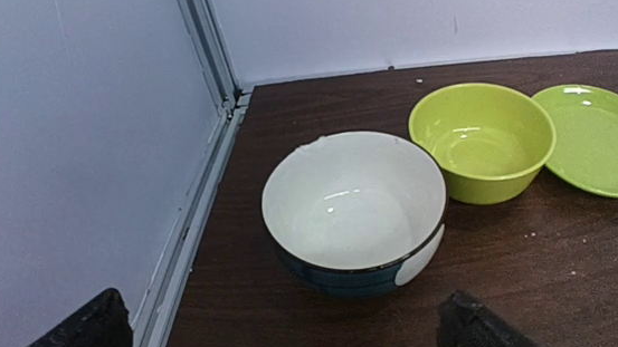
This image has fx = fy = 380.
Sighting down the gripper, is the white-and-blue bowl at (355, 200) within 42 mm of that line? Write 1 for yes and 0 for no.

0

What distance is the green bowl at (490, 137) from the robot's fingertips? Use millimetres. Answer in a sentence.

I estimate 267 mm.

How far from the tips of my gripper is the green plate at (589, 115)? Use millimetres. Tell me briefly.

Around 369 mm to the green plate at (589, 115).

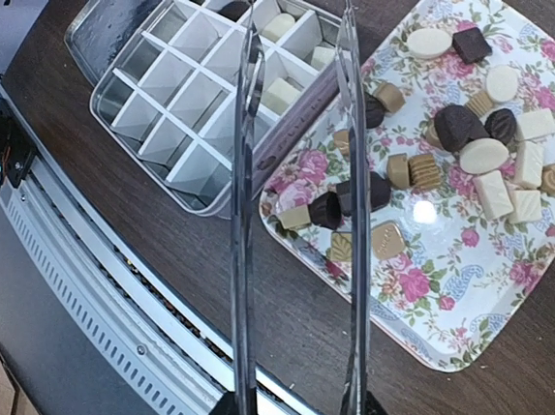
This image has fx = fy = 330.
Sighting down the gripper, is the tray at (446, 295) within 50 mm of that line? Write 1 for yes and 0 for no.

0

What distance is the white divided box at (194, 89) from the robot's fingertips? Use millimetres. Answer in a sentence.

I estimate 240 mm.

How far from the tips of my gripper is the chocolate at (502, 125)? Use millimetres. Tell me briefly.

Around 239 mm to the chocolate at (502, 125).

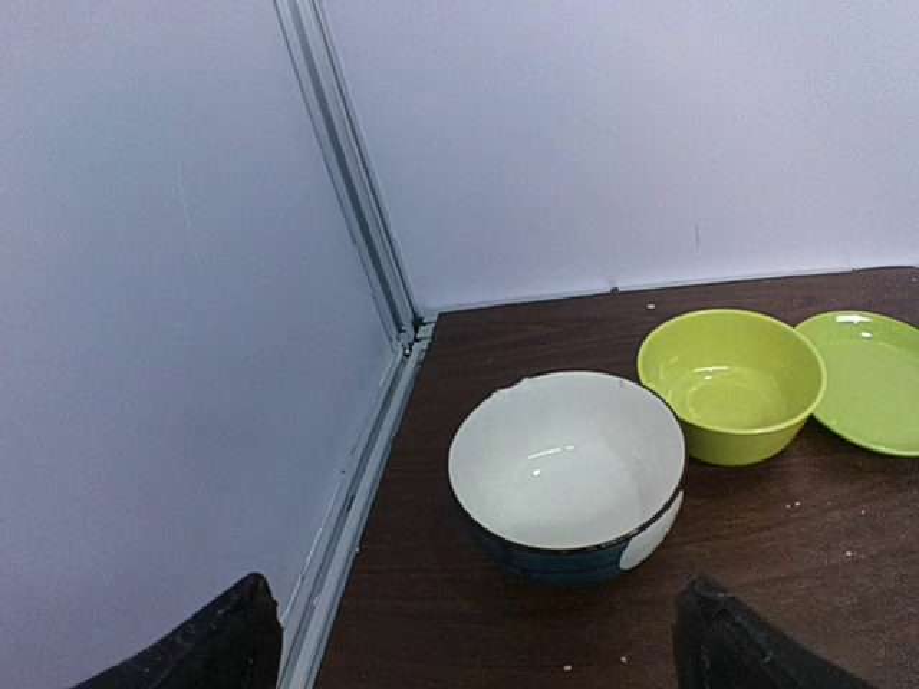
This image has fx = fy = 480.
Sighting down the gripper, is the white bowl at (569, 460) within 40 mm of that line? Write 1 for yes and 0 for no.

0

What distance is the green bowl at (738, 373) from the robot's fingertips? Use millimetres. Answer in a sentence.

I estimate 268 mm.

